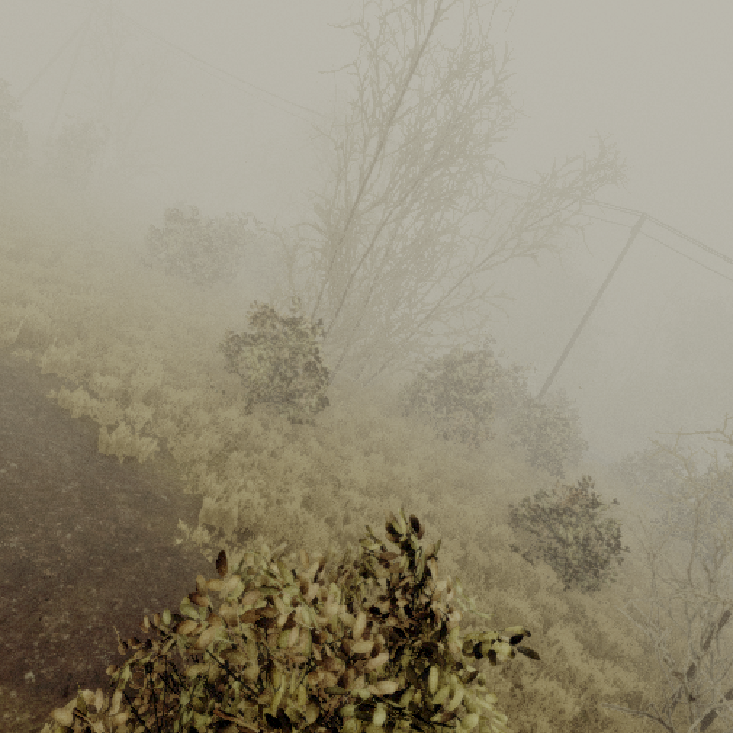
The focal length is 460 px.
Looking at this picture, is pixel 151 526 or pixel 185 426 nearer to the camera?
pixel 151 526

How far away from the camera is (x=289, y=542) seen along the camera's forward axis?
6459mm

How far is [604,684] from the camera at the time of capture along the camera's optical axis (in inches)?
259

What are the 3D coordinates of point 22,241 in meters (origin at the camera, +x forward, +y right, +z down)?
(11.85, -8.73, -3.20)

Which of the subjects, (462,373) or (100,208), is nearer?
(462,373)

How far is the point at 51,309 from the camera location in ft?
32.0

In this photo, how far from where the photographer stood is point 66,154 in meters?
23.3

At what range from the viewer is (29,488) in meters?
5.63

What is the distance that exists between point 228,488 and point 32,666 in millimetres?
3387

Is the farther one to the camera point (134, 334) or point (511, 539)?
point (134, 334)

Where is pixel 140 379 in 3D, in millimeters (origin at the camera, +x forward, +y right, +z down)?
(8525, -4074, 209)

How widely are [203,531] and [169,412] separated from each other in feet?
9.94

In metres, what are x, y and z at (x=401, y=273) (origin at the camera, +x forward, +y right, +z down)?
(14.12, 1.08, -2.89)

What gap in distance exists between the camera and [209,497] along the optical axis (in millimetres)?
6499

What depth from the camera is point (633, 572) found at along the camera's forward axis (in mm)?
12491

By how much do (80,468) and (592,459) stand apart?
96.8 feet

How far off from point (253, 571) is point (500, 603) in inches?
275

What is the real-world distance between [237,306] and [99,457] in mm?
13107

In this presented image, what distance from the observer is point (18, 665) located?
3.94 m

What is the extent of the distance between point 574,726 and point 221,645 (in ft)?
19.9

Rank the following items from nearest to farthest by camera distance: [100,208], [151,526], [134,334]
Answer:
[151,526], [134,334], [100,208]

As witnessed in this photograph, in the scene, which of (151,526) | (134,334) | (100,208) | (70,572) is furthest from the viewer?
(100,208)
